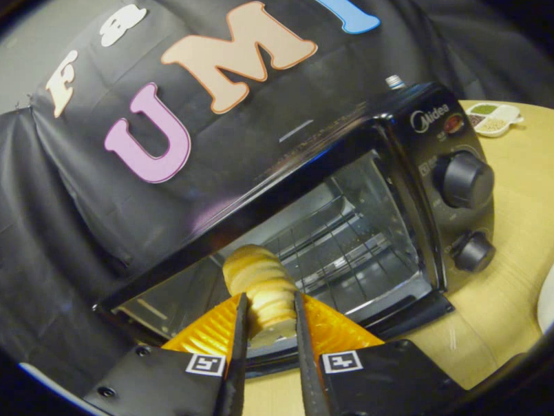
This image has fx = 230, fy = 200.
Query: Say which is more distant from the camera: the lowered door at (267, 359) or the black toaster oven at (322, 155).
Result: The lowered door.
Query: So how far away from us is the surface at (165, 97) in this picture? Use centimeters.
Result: 52.1 cm.
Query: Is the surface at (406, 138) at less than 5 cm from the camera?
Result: No.
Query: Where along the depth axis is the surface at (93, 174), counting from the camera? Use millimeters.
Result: 635 mm.
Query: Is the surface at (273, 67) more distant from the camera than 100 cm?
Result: No.
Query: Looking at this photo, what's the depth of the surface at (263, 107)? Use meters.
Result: 0.542 m.
